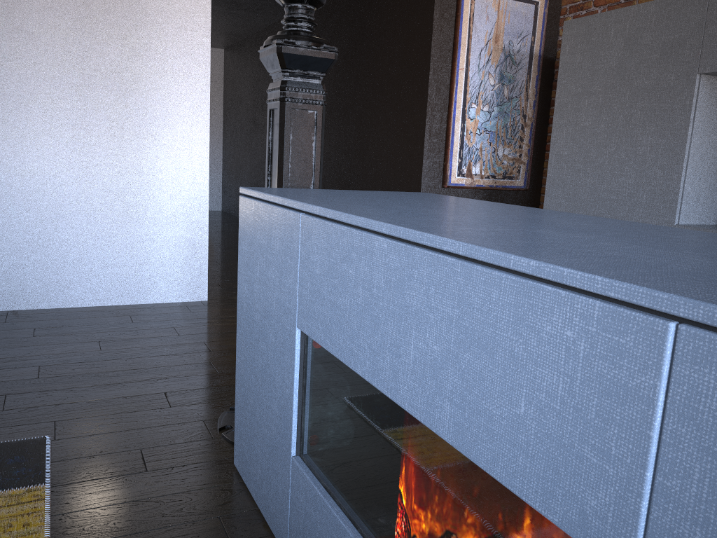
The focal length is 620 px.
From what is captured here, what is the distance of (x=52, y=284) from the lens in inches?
138

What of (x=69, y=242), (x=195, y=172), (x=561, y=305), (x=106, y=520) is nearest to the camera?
(x=561, y=305)

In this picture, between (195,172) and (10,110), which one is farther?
(195,172)

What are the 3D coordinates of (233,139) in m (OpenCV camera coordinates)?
(-1.81, -1.92, 8.97)

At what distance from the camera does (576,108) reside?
3.63 m

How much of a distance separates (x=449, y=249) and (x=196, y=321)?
2.83 meters

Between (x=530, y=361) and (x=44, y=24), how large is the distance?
345cm

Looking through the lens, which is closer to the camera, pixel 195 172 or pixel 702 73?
pixel 702 73

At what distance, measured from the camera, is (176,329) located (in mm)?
3254

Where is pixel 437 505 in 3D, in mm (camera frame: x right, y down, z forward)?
(114, 332, 888)

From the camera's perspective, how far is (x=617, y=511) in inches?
22.7

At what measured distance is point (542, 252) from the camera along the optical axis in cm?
73

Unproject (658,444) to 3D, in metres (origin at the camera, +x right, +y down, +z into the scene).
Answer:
(0.26, 0.15, 0.54)

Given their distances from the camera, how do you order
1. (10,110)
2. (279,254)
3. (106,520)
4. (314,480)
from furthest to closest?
1. (10,110)
2. (106,520)
3. (279,254)
4. (314,480)

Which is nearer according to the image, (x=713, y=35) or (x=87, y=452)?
(x=87, y=452)

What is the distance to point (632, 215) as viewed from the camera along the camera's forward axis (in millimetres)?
3303

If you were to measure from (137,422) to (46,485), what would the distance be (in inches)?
17.7

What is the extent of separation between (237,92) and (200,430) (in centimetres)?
736

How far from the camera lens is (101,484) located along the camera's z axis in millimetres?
1739

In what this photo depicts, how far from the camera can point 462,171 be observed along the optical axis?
4495 millimetres

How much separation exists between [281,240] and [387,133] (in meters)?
3.61

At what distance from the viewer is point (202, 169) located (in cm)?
374

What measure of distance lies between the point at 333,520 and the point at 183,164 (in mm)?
2916
